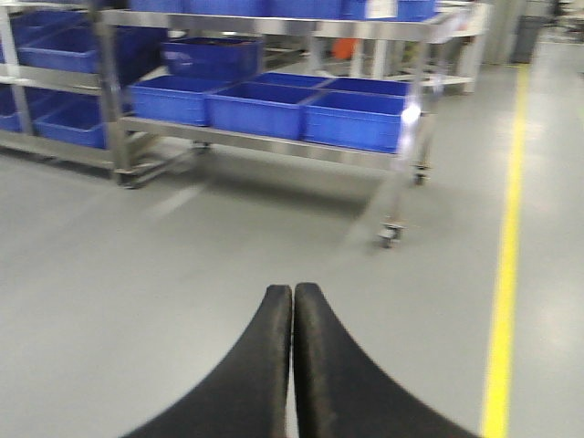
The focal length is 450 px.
1. What's the camera depth reading for the spot at [57, 200]? Measure in metres. Reply in plain English.
Somewhere near 2.34 m.
2. I want to know how far the spot at [491, 213] is from the camera. Measure in metres. Reply in plain English.
2.24 m.
3. Checking: how far is the spot at [418, 363] from my camera right now? Measure in metres. Reply in plain English.
1.36 m from the camera.
4. What is the distance between the spot at [491, 213] and the spot at [82, 50], measured point to point? Measure in metres. Reply in plain English.
Just about 2.46 m.
